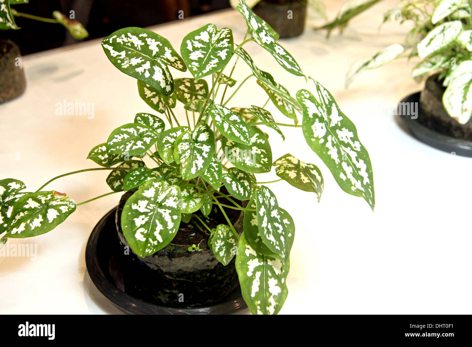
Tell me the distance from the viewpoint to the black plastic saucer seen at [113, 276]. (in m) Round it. 0.73 metres
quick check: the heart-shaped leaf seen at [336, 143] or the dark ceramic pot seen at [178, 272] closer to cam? The heart-shaped leaf
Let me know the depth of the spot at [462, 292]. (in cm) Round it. 74 centimetres
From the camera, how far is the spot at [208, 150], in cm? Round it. 63 centimetres
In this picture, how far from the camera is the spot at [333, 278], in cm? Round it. 76 centimetres
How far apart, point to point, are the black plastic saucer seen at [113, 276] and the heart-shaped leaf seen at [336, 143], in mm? 287 millimetres
